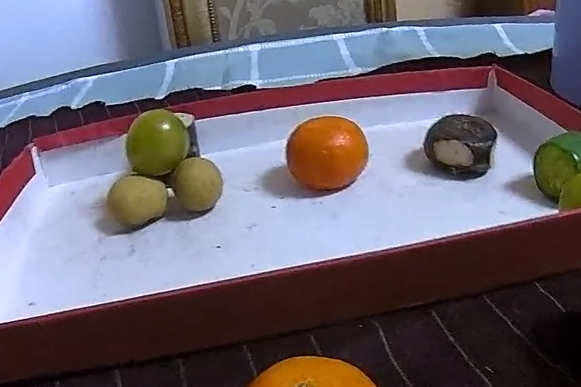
Looking at the green tomato at (156, 140), how wide is it?
[A] 18 mm
[B] 33 mm
[C] 10 mm
B
What's the depth to the green tomato at (156, 140)?
[A] 525 mm
[B] 1035 mm
[C] 266 mm
C
